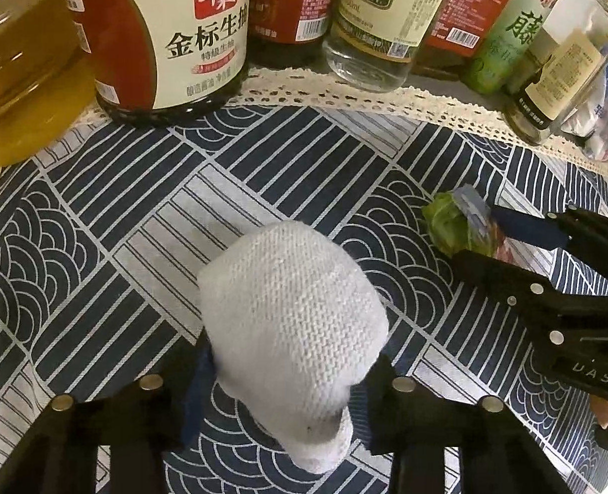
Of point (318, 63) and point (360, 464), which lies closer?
point (360, 464)

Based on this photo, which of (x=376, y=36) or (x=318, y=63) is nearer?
(x=376, y=36)

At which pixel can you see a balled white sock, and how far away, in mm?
(289, 305), 88 mm

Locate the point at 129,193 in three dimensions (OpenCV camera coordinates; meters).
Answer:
(-0.092, -0.029, 0.144)

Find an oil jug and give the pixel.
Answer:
(4,55)

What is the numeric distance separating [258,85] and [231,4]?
7.4cm

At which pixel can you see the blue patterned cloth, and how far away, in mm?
(104, 240), 133 mm

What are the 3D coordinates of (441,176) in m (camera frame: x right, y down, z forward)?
(0.091, -0.046, 0.186)

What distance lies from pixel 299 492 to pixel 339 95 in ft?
0.77

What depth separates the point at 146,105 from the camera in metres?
0.14

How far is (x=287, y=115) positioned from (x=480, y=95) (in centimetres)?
19.8

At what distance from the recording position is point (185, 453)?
110 millimetres

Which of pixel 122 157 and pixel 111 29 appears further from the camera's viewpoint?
pixel 122 157

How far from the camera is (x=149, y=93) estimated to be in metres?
0.13

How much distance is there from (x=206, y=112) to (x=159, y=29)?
0.221 ft

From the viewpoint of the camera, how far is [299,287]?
9.0 cm

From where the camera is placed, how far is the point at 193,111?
0.508ft

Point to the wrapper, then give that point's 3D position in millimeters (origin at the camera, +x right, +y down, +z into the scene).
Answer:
(449, 225), at (78, -12, 152)

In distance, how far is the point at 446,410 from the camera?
67mm

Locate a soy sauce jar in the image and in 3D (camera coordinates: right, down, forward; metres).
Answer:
[169, 25], at (-0.055, -0.095, 0.097)

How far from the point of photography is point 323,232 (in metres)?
0.16

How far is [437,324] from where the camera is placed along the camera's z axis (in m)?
0.15
